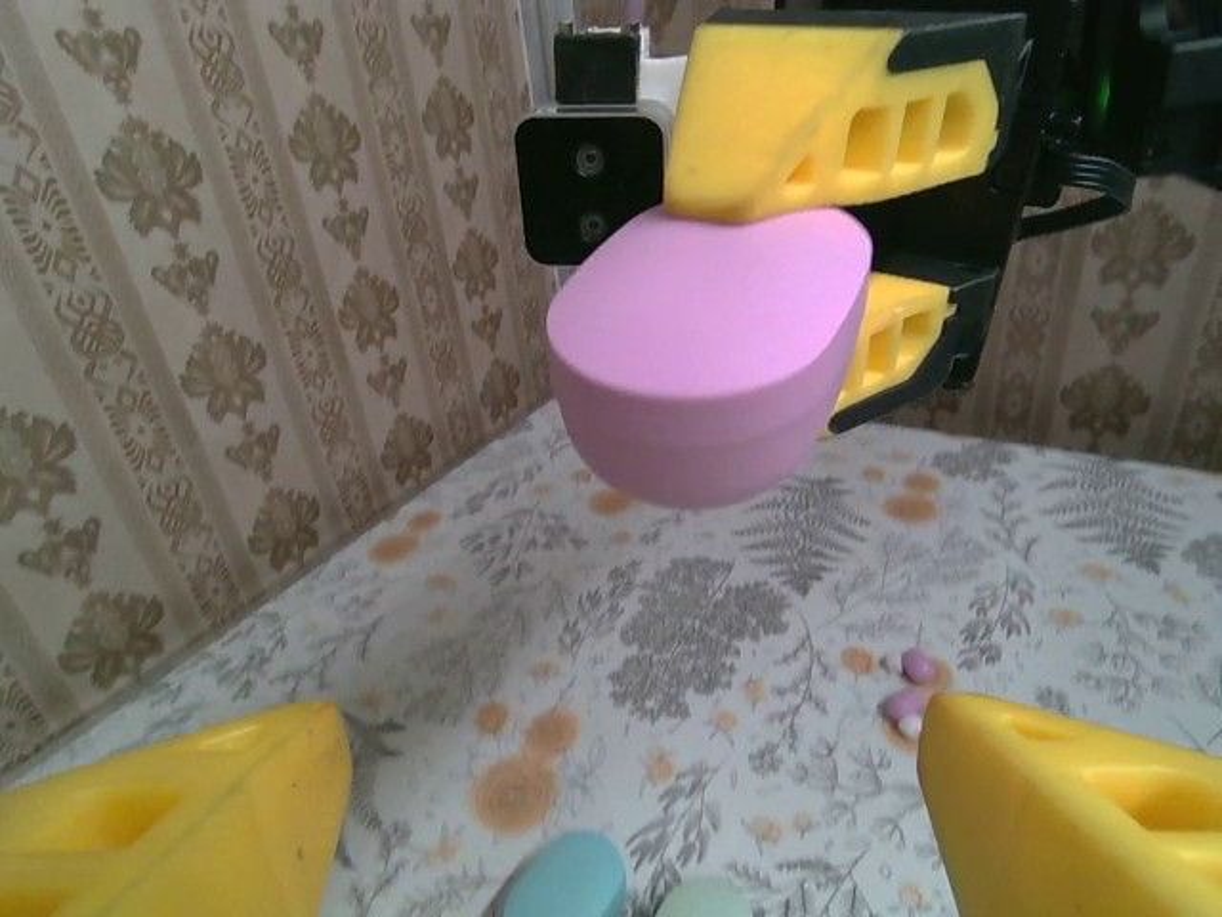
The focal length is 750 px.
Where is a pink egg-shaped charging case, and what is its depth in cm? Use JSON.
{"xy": [701, 339], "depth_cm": 9.5}
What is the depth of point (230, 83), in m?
0.507
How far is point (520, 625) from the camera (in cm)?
50.5
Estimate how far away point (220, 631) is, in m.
0.550
